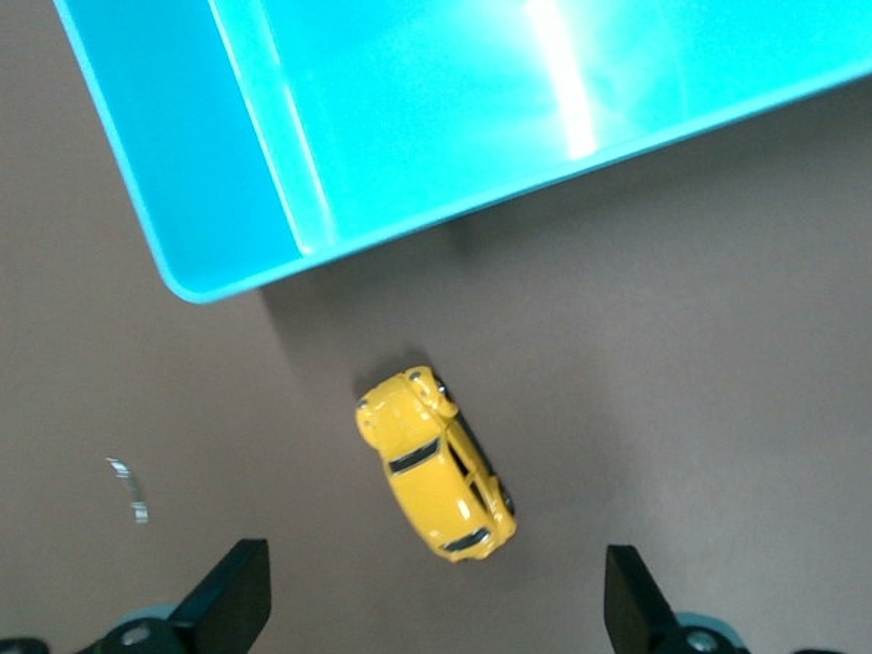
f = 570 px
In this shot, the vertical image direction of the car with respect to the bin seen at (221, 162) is down.
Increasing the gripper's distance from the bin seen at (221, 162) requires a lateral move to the right.
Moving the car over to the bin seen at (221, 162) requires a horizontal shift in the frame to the left.
